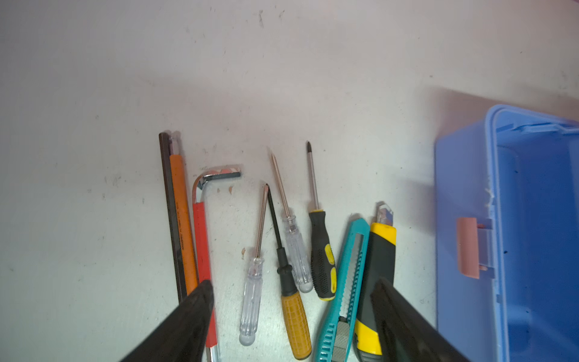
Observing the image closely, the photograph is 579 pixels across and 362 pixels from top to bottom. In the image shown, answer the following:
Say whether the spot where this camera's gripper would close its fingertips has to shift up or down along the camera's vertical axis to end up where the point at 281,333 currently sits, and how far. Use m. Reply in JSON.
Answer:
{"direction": "down", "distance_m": 0.099}

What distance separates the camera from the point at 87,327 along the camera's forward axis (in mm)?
182

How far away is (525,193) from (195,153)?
1.433ft

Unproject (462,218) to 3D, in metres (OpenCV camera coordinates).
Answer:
(0.156, 0.035, 0.185)

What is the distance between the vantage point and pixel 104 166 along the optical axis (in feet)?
0.66

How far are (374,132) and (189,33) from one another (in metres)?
0.25

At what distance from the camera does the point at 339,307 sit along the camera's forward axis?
0.689 feet

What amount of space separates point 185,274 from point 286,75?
0.758ft

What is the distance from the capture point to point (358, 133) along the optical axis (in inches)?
10.01

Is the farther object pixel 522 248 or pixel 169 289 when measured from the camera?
pixel 522 248

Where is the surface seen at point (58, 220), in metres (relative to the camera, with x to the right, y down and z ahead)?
(-0.218, 0.037, 0.189)

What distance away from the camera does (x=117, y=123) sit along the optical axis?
8.18 inches

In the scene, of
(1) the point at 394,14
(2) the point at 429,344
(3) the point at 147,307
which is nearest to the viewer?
(2) the point at 429,344

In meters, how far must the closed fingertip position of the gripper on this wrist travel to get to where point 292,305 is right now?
0.12

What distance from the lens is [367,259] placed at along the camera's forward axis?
22.7cm

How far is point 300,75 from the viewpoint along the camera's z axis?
25.1cm

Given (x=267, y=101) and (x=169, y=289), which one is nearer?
(x=169, y=289)

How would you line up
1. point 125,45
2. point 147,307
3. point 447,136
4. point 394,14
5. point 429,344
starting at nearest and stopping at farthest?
1. point 429,344
2. point 147,307
3. point 125,45
4. point 447,136
5. point 394,14

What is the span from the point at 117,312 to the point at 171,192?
11.3cm

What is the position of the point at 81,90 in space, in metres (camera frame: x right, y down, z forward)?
(-0.215, -0.083, 0.206)

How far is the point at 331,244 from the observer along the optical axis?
0.23m

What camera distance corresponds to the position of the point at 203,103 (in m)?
0.23

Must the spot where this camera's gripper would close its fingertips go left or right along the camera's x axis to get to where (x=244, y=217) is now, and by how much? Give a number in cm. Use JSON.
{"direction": "left", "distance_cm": 5.0}

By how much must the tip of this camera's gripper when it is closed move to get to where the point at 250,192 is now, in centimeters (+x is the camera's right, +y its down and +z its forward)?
(-4.4, -3.6, 12.8)

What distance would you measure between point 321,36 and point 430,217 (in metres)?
0.26

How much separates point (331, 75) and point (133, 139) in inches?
9.31
